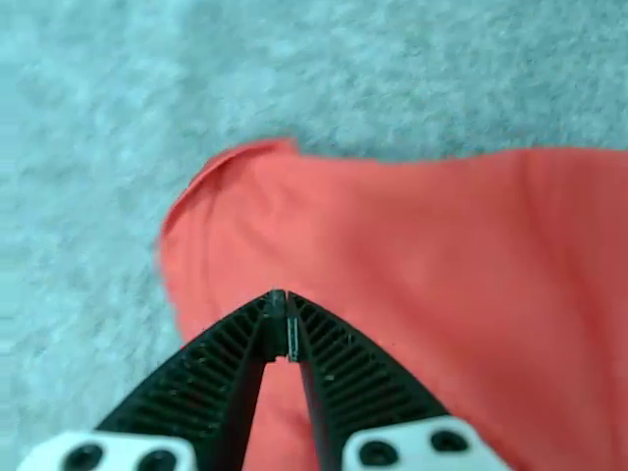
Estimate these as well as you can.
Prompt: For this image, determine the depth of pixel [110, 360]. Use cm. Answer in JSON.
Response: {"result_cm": 18.5}

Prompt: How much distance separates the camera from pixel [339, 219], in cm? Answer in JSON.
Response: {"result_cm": 17.1}

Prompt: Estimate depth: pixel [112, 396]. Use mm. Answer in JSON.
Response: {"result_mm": 187}

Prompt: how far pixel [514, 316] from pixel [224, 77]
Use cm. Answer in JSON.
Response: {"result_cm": 14.4}

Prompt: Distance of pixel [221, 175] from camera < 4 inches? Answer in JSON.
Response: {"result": false}

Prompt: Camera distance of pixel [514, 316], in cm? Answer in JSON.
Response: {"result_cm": 17.1}

